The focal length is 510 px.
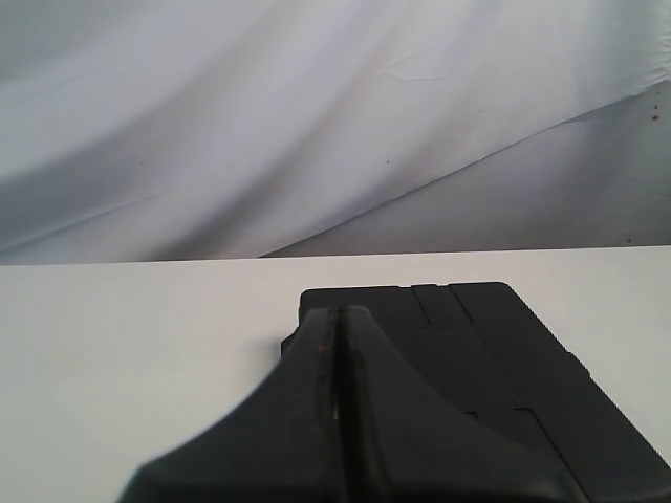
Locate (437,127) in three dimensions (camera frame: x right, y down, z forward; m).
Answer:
(0.189, -0.183, 0.937)

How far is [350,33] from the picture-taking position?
85.8cm

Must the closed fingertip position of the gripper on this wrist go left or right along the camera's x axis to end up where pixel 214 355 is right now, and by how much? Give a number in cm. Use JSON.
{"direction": "left", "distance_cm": 11.8}

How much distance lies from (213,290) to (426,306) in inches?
10.78

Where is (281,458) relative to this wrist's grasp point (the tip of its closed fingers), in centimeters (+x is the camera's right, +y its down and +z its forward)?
(-0.8, -0.6, -6.1)

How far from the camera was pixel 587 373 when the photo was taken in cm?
39.7

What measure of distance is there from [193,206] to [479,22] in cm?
58.6

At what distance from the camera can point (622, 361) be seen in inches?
19.53

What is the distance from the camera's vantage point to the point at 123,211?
0.901 metres

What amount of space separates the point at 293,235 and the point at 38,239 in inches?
17.21

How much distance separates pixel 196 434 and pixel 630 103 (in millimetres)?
943

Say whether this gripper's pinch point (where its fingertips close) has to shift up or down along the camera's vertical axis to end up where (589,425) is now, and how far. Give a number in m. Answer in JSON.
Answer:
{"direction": "down", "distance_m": 0.099}

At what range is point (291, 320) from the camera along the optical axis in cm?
56.4

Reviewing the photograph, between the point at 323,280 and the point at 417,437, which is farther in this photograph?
the point at 323,280

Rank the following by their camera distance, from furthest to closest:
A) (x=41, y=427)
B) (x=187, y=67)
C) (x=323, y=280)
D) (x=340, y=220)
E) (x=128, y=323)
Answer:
(x=340, y=220), (x=187, y=67), (x=323, y=280), (x=128, y=323), (x=41, y=427)

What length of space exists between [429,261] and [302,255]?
1.156 feet

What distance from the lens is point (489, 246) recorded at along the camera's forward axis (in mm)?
1061

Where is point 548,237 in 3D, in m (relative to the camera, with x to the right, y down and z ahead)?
(0.444, 0.019, 1.071)

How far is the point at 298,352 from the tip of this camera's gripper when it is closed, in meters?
0.028

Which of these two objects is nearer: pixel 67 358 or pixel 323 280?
pixel 67 358

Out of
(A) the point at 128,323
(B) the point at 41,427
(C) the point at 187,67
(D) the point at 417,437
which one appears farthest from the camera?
(C) the point at 187,67

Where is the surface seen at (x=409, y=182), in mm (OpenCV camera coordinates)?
(143, -86, 972)

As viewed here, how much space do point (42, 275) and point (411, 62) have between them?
65.2cm

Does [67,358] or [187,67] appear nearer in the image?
[67,358]

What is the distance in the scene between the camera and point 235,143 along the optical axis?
2.910 feet

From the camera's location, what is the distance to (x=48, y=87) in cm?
82.0

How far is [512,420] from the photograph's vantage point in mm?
347
